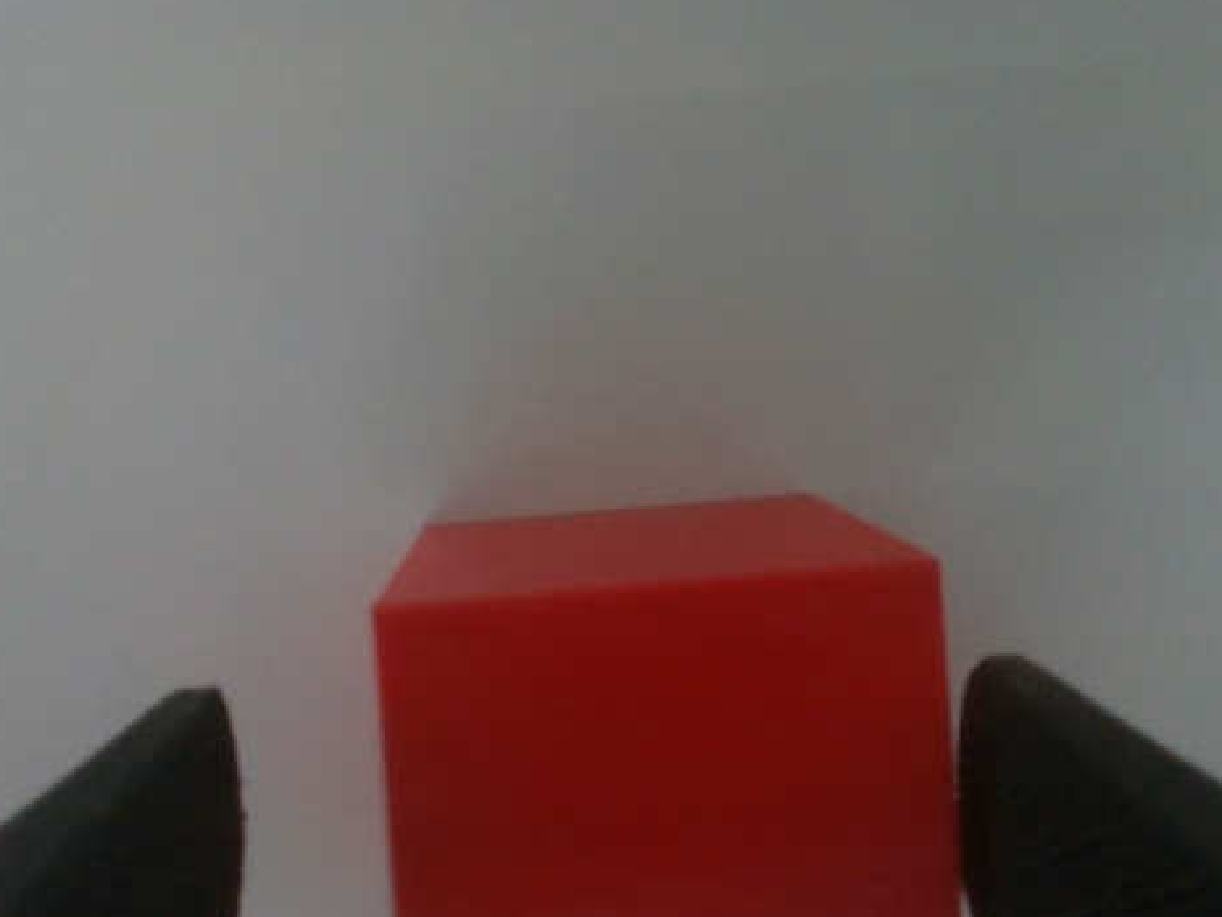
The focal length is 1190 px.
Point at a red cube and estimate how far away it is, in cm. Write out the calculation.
Pixel: (664, 675)
Edge pixels: (387, 741), (946, 708)
Apparent span = sqrt((946 - 387)**2 + (741 - 708)**2) = 560 px
True span ~ 5.4 cm
Distance from the camera = focal length * true span / apparent span = 1190 * 5.4 / 560 = 11.5 cm
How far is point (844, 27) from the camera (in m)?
0.17
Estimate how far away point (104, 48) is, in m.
0.16
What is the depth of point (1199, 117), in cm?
17.0
